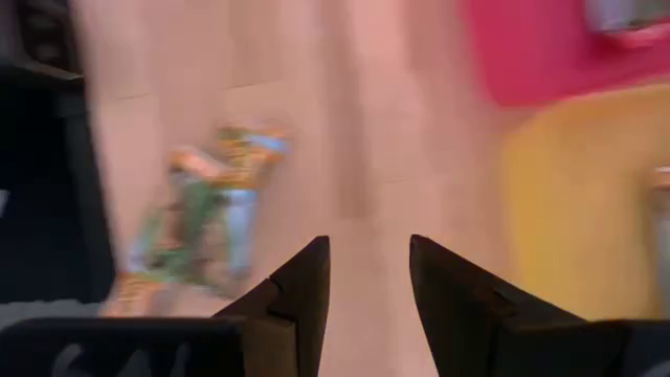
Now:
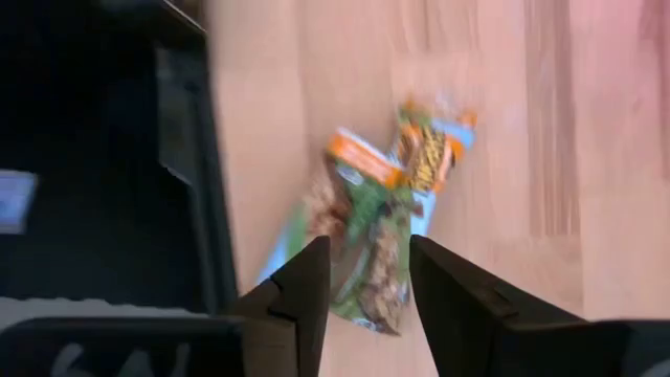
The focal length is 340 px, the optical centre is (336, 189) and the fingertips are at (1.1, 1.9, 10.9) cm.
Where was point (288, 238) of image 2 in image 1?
[148, 227]
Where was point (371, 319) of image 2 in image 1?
[208, 287]
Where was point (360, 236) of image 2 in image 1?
[199, 222]
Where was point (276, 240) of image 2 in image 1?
[140, 229]
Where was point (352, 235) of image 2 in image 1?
[194, 222]
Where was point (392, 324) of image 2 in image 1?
[222, 288]
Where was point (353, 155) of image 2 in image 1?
[194, 163]
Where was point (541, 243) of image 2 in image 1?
[347, 225]
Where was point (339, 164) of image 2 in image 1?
[183, 171]
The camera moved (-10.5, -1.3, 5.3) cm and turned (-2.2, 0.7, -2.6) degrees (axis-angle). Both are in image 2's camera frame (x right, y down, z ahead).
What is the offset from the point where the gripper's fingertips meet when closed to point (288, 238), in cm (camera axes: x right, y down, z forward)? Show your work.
Same point in image 1: (148, 227)
Lens distortion: small
With the camera's turn undone = (148, 227) rotated by (2.2, -0.7, 2.6) degrees = (142, 205)
Parallax in x = 142 - 288 = -146 px
Pixels from centre = 142 - 336 = -194 px
Depth = (focal length * move right - pixels from centre * move ahead) / parallax = (340 * (-10.5) - (-194) * 5.3) / (-146) = (-3570 - (-1028.2)) / (-146) = -2541.8 / (-146) = 17.4 cm
Right of the camera = (x - centre x) * depth / focal length = (288 - 336) * 17.4 / 340 = -2.5 cm
Down from the camera = (y - centre y) * depth / focal length = (238 - 189) * 17.4 / 340 = 2.5 cm
Offset = (right, down, depth) - fingertips = (-2.5, 2.5, 17.4) - (1.1, 1.9, 10.9) = (-3.6, 0.6, 6.5) cm
If I closed now, would that point be between the fingertips? no
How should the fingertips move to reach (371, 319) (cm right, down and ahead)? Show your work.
Same point in image 1: (208, 287)
Lens distortion: small
With the camera's turn undone = (208, 287) rotated by (2.2, -0.7, 2.6) degrees = (201, 267)
Parallax in x = 201 - 371 = -170 px
Pixels from centre = 201 - 336 = -135 px
Depth = (focal length * move right - pixels from centre * move ahead) / parallax = (340 * (-10.5) - (-135) * 5.3) / (-170) = (-3570 - (-715.5)) / (-170) = -2854.5 / (-170) = 16.8 cm
Right of the camera = (x - centre x) * depth / focal length = (371 - 336) * 16.8 / 340 = 1.7 cm
Down from the camera = (y - centre y) * depth / focal length = (319 - 189) * 16.8 / 340 = 6.4 cm
Offset = (right, down, depth) - fingertips = (1.7, 6.4, 16.8) - (1.1, 1.9, 10.9) = (0.6, 4.5, 5.9) cm
If I closed now, would that point be between the fingertips? no
